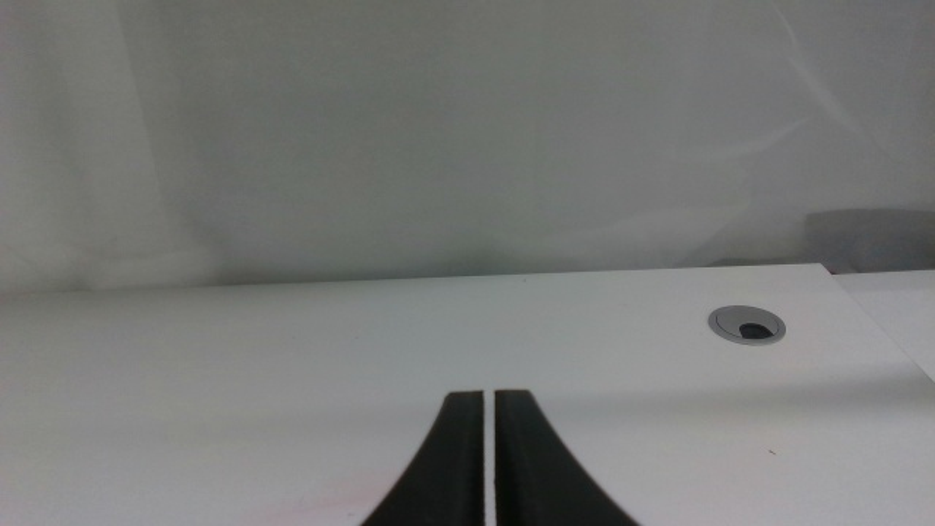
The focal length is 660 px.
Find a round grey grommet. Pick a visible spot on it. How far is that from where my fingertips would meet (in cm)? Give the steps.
Where the fingertips would meet: pixel (499, 444), depth ≈ 11.9 cm
Round grey grommet: pixel (748, 326), depth ≈ 50.4 cm
Ahead = object depth - fingertip depth = 50.4 - 11.9 = 38.5 cm
Right of the fingertips ≈ 21.4 cm
Down from the fingertips ≈ 1.4 cm
Total distance = sqrt(ahead^2 + right^2 + down^2) = sqrt(38.5^2 + 21.4^2 + 1.4^2) = 44.1 cm
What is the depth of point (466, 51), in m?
0.527
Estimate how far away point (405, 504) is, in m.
0.080
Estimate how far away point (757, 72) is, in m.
0.552
